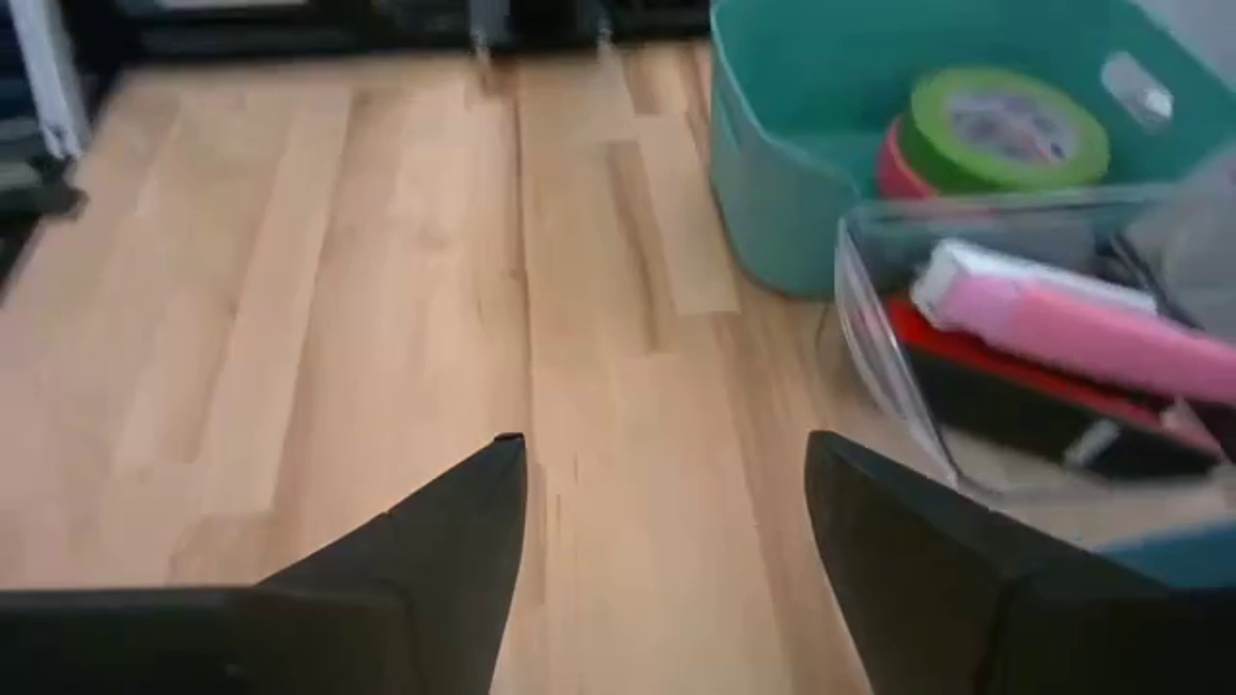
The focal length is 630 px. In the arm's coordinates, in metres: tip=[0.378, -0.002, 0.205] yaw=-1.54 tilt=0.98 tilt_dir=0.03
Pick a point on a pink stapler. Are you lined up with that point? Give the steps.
Pink stapler: at (1049, 315)
Spot straight below the gripper: (631, 670)
Offset right in the image ≈ 0.203 m
Offset up in the image ≈ 0.144 m
Image right, in the arm's axes = (cos(yaw), sin(yaw)) = (cos(-1.54), sin(-1.54)) = (0.031, -1.000)
Image up, in the arm's axes = (-sin(yaw), cos(yaw)) = (1.000, 0.031)
Move = offset right × image right + offset up × image up = 0.203 × (0.031, -1.000) + 0.144 × (1.000, 0.031) = (0.150, -0.199) m
Target = tip + move = (0.378, -0.002) + (0.150, -0.199) = (0.528, -0.201) m
Distance to move = √(0.150² + (-0.199)²) = 0.249 m
Lined up (within 0.02 m)? 0.249 ≥ 0.02, so no
